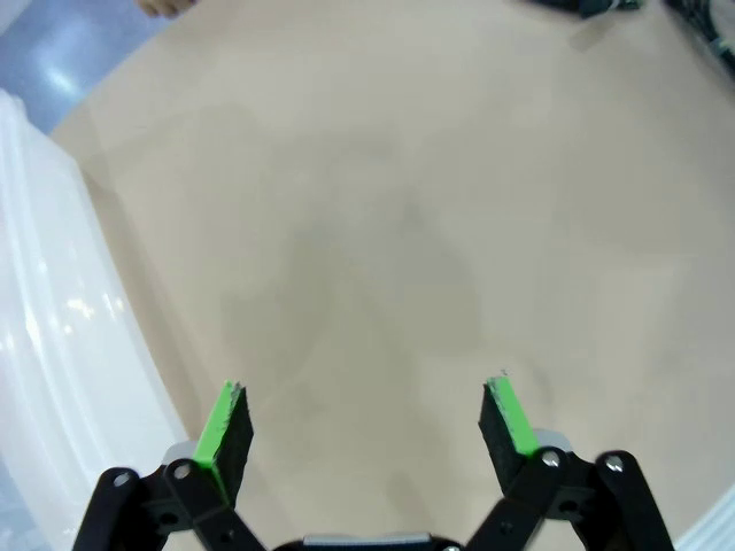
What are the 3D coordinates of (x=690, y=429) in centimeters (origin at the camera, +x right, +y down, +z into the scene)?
(22.7, 10.2, 21.3)

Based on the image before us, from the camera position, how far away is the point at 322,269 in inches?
10.11

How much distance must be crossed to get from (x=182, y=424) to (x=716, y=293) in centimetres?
38.6

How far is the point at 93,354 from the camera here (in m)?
0.191

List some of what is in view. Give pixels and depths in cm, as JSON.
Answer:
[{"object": "white bin", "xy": [52, 344], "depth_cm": 15.6}]

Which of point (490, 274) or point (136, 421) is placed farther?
point (490, 274)

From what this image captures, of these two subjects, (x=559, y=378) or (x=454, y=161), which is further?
(x=454, y=161)

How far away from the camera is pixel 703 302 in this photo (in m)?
0.221

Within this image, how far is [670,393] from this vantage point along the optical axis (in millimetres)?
219

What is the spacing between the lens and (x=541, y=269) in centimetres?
24.0

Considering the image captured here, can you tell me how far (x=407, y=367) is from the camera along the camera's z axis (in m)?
0.244

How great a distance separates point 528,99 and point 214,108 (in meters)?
0.228

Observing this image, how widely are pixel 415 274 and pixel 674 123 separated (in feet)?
0.772

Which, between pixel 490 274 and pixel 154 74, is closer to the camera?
pixel 490 274

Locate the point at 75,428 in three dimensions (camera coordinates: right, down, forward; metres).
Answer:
(-0.128, 0.064, 0.145)

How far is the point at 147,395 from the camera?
22.9cm

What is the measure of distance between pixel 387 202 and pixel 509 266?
0.085 m

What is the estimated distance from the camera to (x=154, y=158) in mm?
283
